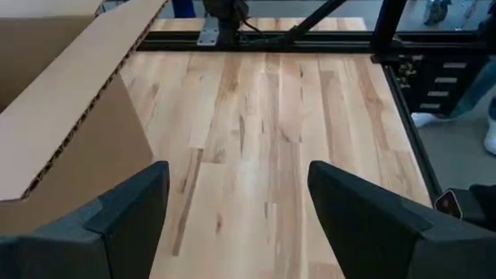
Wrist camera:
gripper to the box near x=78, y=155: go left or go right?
Left
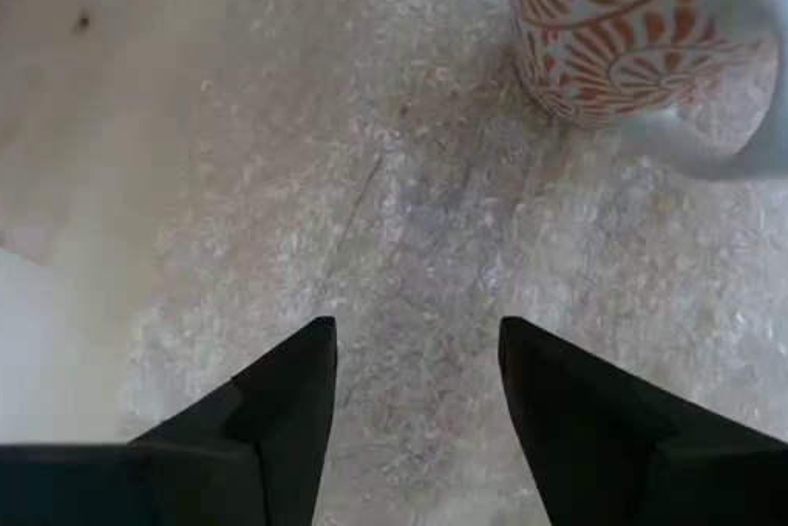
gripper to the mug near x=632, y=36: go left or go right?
Right
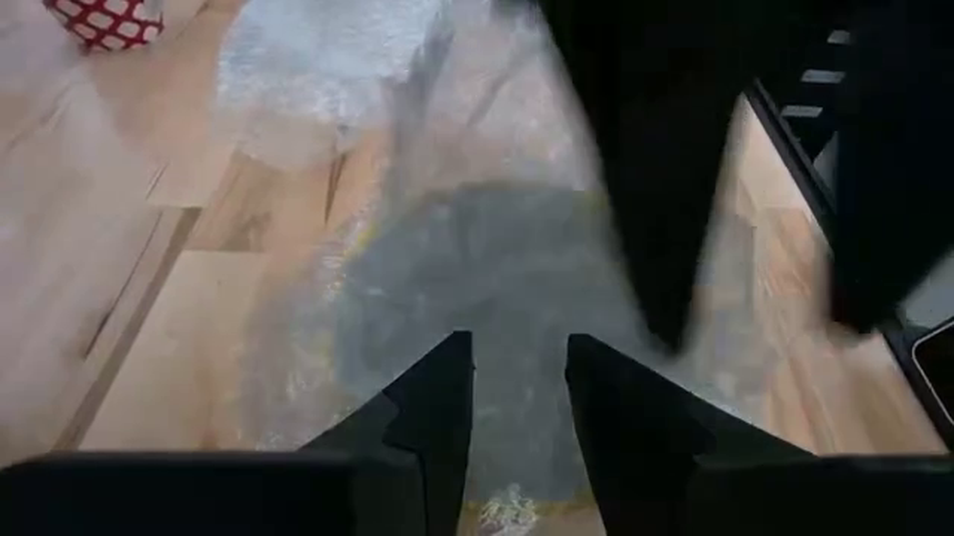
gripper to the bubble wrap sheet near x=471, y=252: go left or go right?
Left
